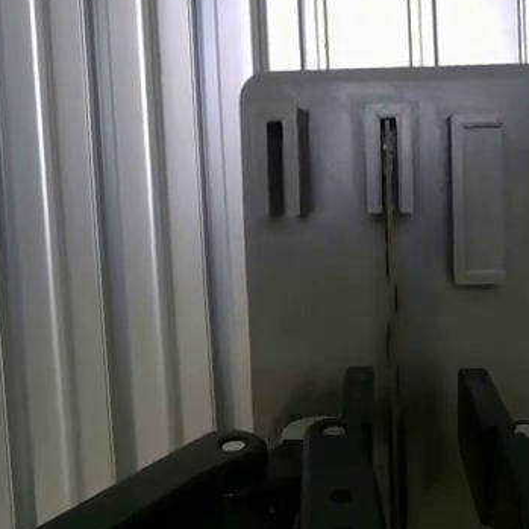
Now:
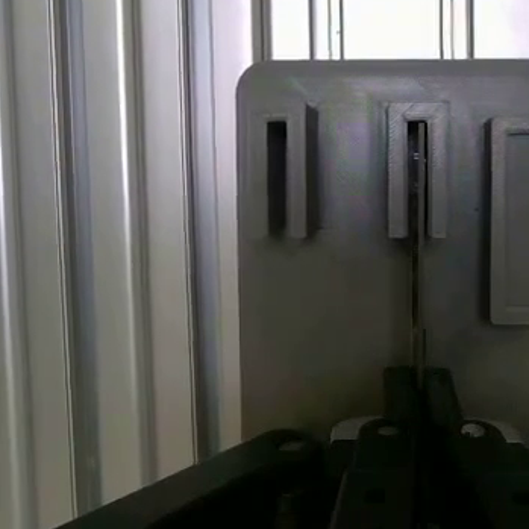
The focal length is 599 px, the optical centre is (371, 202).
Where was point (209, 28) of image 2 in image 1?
[216, 45]
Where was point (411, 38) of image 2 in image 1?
[386, 49]
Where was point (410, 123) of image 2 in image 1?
[381, 120]
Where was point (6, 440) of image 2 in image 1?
[55, 395]
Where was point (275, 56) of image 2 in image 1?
[271, 68]
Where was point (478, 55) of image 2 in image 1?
[441, 62]
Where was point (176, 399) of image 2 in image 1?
[196, 357]
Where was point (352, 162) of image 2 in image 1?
[337, 154]
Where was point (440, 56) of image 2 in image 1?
[409, 64]
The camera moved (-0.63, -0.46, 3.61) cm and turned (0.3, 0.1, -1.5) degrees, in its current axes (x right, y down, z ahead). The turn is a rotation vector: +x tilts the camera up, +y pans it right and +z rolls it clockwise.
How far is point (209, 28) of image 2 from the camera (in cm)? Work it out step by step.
Match in image 1: (216, 45)
Lens distortion: small
Corrected for the turn = (216, 45) rotated by (-0.3, -0.1, 1.5) degrees = (219, 44)
Disparity in y = 44 - 28 = 16 px
Pixels from centre = 44 - 202 = -158 px
Depth = (focal length * move down - pixels from centre * move ahead) / disparity = (599 * (-0.46) - (-158) * 3.61) / 16 = (-275.54 - (-570.38)) / 16 = 294.84 / 16 = 18.4 cm
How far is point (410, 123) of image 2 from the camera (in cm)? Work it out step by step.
Match in image 1: (381, 120)
Lens distortion: small
Corrected for the turn = (381, 120) rotated by (-0.3, -0.1, 1.5) degrees = (382, 123)
Disparity in x = 382 - 410 = -28 px
Pixels from centre = 382 - 371 = 11 px
Depth = (focal length * move right - pixels from centre * move ahead) / disparity = (599 * (-0.63) - 11 * 3.61) / (-28) = (-377.37 - 39.71) / (-28) = -417.08 / (-28) = 14.9 cm
